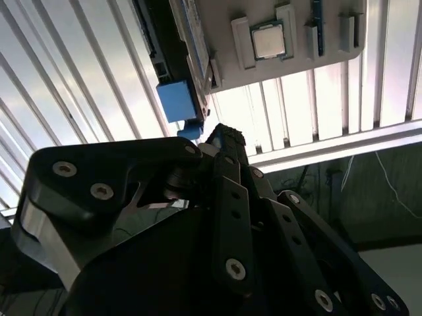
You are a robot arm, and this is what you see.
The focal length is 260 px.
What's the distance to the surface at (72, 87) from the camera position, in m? 0.334 m
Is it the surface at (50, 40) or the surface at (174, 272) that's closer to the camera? the surface at (174, 272)
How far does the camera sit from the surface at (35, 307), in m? 1.800 m
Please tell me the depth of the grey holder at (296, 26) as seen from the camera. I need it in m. 0.279 m
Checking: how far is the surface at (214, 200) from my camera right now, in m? 0.088 m
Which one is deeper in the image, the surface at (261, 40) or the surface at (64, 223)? the surface at (261, 40)
